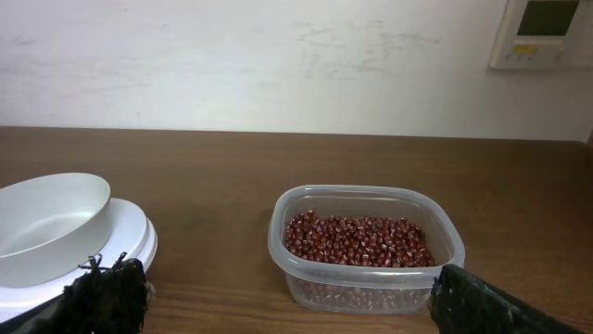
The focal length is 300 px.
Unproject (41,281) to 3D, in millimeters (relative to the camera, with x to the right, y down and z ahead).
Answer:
(-206, 94, 243)

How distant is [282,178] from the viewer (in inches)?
18.36

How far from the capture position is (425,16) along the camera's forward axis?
19.95 inches

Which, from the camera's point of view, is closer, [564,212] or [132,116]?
[564,212]

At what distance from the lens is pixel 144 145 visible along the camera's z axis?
56.7cm

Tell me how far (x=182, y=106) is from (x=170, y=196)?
250 mm

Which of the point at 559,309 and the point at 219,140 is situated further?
the point at 219,140

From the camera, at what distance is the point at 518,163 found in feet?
1.684

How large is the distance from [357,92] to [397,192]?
1.041 ft

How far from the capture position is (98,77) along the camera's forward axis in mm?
587

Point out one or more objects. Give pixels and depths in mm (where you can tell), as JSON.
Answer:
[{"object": "clear plastic tub", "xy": [365, 277]}, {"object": "beans", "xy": [357, 238], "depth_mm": 279}]

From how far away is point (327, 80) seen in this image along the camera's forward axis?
1.863 ft

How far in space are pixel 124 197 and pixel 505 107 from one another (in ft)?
2.235

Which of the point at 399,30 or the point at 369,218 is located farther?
the point at 399,30

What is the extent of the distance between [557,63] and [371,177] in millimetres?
398

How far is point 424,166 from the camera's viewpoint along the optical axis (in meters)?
0.501

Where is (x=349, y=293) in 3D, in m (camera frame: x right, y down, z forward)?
(0.045, 0.103, 0.243)

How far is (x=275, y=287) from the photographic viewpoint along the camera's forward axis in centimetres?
29.2
